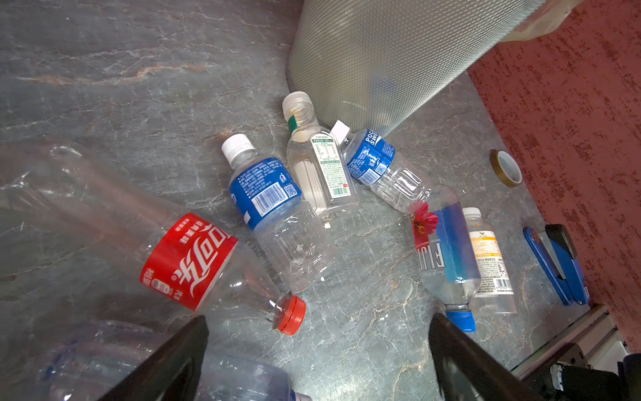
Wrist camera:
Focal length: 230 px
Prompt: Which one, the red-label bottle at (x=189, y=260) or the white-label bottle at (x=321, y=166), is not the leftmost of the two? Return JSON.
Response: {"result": "the white-label bottle"}

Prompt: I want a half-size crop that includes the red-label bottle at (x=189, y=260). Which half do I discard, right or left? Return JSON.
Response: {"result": "right"}

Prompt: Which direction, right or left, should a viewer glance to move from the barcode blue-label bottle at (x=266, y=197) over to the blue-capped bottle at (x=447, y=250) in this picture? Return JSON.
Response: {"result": "right"}

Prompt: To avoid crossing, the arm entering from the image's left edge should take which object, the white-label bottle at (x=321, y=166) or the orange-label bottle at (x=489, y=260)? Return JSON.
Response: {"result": "the white-label bottle"}

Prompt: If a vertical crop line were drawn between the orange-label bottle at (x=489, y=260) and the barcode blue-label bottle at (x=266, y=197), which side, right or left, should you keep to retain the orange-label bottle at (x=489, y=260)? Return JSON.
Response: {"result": "right"}

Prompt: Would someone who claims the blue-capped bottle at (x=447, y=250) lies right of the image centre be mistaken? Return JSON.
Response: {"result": "no"}

